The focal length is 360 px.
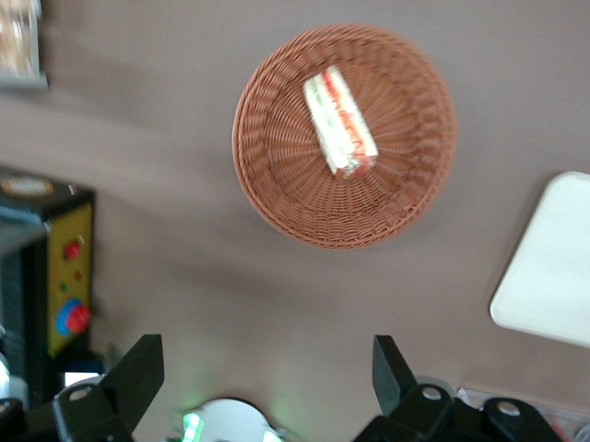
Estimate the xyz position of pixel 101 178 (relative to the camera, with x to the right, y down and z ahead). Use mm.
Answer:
(-312, -76, 567)

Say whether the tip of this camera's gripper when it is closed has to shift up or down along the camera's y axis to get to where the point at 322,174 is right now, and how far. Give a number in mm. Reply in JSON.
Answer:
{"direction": "up", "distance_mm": 128}

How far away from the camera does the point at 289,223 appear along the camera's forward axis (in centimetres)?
52.3

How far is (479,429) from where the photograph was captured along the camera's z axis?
3.80 inches

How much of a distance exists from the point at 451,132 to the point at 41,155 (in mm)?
610

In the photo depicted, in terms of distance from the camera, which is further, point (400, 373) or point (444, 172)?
point (444, 172)

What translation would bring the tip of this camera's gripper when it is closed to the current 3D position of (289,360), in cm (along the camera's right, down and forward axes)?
(-0.4, 19.8, 49.8)

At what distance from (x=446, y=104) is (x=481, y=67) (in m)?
0.095

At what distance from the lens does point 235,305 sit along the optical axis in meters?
0.630

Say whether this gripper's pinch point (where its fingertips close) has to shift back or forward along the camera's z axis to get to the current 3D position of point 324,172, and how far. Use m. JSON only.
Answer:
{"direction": "forward", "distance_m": 0.364}

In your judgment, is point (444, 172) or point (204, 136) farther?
point (204, 136)

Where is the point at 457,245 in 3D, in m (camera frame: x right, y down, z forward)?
(0.254, 0.031, 0.566)

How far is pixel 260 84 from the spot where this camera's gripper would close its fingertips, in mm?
377

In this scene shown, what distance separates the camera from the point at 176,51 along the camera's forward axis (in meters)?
0.498

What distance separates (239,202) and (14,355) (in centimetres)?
41.0

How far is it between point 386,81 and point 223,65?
22.7 centimetres

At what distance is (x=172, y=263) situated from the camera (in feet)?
2.003

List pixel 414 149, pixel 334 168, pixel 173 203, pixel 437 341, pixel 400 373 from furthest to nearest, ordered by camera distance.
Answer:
1. pixel 437 341
2. pixel 173 203
3. pixel 414 149
4. pixel 334 168
5. pixel 400 373

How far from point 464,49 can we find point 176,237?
0.508m

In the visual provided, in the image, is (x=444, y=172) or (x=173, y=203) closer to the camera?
(x=444, y=172)

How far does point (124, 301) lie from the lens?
642 mm

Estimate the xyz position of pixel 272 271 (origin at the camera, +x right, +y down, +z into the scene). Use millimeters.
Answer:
(-42, 76, 603)

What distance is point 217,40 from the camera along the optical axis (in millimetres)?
490

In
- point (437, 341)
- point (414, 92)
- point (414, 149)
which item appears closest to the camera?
point (414, 92)

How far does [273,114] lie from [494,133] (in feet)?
1.037

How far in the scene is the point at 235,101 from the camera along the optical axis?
0.516 m

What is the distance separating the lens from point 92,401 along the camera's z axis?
0.103 m
